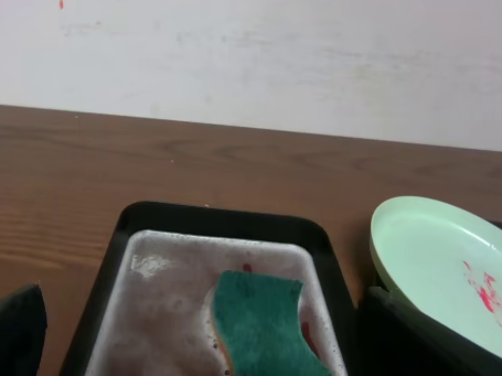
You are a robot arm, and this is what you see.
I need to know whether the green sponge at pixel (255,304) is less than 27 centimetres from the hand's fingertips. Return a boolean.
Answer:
True
